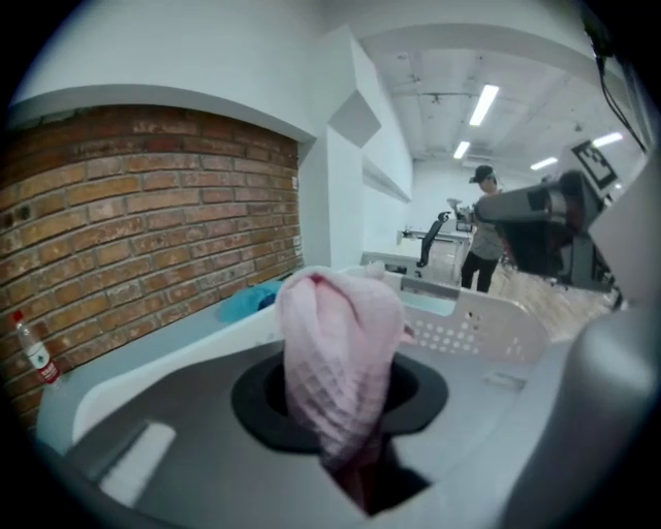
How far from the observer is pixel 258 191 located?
59.7 centimetres

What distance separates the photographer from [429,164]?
4205 millimetres

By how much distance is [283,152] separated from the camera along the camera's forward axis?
0.658m

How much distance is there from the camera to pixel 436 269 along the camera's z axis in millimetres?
2808

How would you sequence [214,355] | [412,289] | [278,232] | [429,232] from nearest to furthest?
1. [214,355]
2. [412,289]
3. [278,232]
4. [429,232]

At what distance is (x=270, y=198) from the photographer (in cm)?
65.4

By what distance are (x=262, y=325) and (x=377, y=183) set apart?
219.6 centimetres

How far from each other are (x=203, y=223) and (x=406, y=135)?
4.696 meters

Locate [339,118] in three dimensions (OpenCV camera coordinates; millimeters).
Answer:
(35, -673, 604)

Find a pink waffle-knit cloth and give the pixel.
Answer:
[337,356]

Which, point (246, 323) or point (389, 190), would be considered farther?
point (389, 190)

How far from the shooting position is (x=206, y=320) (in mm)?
403

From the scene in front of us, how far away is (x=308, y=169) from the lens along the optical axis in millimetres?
728

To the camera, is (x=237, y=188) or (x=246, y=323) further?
(x=237, y=188)

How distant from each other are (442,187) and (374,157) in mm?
4505

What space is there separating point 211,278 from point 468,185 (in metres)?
6.118

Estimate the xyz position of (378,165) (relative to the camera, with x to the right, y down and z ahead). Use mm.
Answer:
(461, -908, 1382)

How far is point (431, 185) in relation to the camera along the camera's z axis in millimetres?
4360
